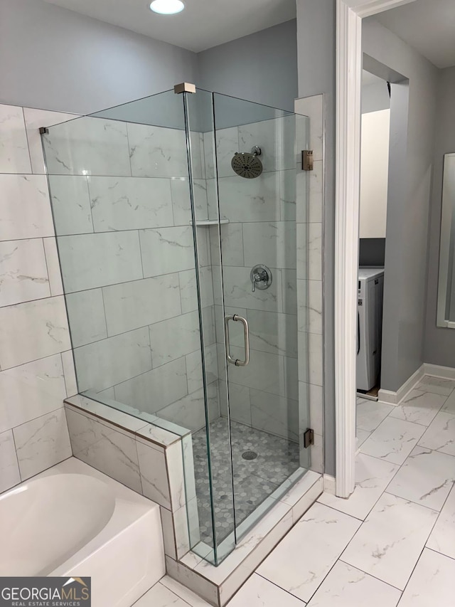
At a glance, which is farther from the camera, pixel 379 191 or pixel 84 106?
pixel 379 191

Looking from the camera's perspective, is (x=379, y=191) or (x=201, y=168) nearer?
(x=201, y=168)

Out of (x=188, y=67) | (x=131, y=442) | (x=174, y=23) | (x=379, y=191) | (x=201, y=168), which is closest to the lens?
(x=201, y=168)

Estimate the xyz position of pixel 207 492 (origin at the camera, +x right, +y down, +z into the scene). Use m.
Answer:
(-0.08, 0.77, 1.70)

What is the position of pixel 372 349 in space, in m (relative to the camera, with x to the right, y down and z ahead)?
(1.18, 0.37, 3.37)

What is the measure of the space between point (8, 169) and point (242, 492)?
1.81 meters

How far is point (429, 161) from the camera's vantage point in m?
3.34

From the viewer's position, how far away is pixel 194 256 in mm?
1575

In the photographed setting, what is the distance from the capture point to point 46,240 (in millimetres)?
2004

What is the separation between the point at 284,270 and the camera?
2115 mm

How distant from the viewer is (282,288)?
6.98 feet

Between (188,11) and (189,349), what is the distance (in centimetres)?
170

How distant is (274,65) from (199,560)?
260 cm

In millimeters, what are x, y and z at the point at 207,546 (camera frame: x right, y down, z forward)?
(-82, 1024, 1752)

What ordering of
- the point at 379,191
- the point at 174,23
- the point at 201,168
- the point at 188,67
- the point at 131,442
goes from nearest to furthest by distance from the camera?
the point at 201,168 < the point at 131,442 < the point at 174,23 < the point at 188,67 < the point at 379,191

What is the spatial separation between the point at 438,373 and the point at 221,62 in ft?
10.1

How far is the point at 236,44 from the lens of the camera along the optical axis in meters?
2.55

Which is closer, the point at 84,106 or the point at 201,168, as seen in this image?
the point at 201,168

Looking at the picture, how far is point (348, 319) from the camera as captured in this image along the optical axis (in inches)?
80.6

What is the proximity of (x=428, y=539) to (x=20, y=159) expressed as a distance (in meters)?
2.56

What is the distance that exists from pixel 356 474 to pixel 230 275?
1.49 metres

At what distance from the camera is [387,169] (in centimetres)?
321

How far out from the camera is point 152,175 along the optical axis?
6.43 ft
